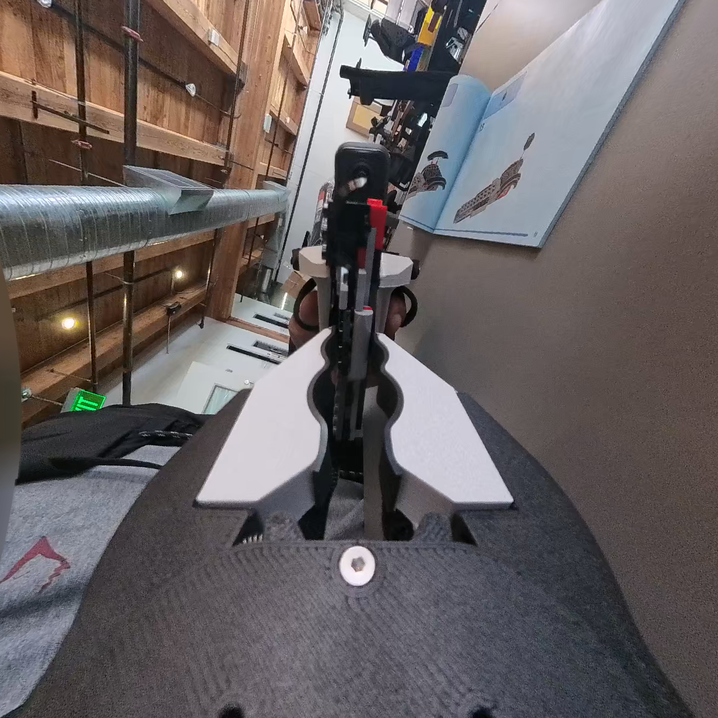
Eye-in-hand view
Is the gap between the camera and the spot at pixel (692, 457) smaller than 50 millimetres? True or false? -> false
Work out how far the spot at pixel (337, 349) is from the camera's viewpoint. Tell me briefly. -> I'd estimate 133 millimetres.
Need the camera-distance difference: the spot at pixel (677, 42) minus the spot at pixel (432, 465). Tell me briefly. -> The gap is 38 millimetres.
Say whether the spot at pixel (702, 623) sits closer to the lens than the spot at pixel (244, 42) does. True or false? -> true
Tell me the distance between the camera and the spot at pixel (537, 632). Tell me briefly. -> The camera is 44 millimetres from the spot at pixel (537, 632).
